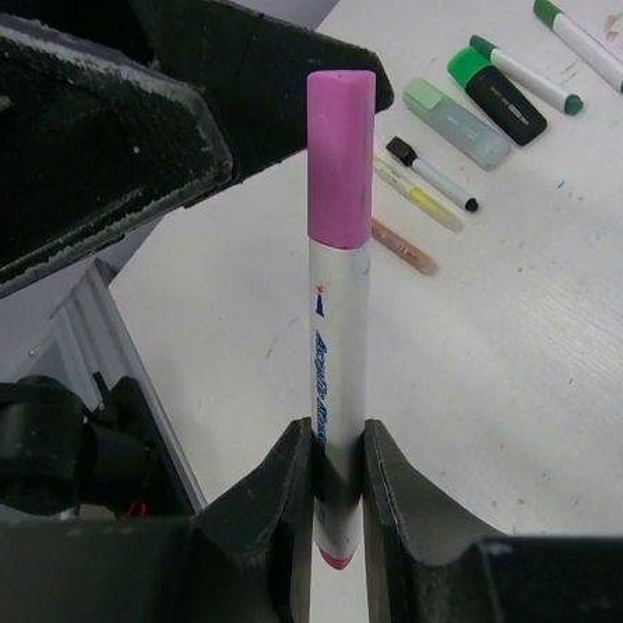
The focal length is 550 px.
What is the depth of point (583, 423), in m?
0.302
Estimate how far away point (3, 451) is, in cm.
35.5
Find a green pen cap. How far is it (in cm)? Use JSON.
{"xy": [468, 62], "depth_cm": 41.8}
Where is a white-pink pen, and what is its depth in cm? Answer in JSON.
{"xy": [338, 97], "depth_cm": 9.0}
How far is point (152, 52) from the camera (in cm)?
14.5
